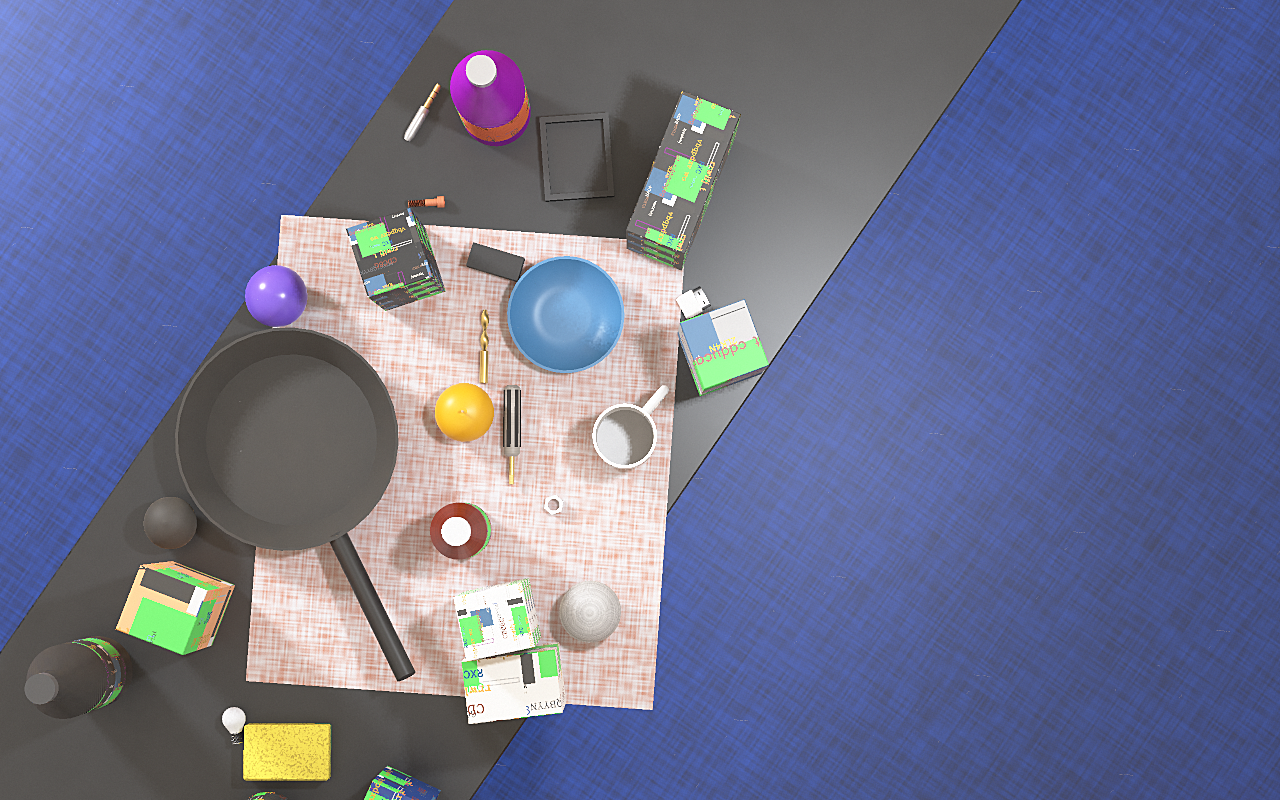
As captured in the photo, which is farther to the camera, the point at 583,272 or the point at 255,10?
the point at 255,10

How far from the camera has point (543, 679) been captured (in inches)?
115.62

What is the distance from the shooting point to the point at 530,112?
3.120 meters

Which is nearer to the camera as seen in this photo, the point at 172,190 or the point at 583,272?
the point at 583,272

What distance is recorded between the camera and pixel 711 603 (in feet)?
12.283

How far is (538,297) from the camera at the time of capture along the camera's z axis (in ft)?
10.208

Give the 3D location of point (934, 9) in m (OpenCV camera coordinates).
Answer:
(0.322, -0.428, 3.129)

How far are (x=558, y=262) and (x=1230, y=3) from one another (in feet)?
3.818

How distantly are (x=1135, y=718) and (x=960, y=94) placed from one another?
851 mm

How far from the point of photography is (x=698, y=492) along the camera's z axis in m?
3.749

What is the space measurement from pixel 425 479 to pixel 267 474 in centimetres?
17.2

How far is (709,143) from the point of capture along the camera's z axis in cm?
291.4

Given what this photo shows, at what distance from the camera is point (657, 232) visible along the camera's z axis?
291.0 centimetres

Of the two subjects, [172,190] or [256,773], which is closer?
[256,773]

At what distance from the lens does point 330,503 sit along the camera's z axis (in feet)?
10.184

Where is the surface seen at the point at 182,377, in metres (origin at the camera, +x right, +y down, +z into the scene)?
(-0.601, -0.030, 3.754)

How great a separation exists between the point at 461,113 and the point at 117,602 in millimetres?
663
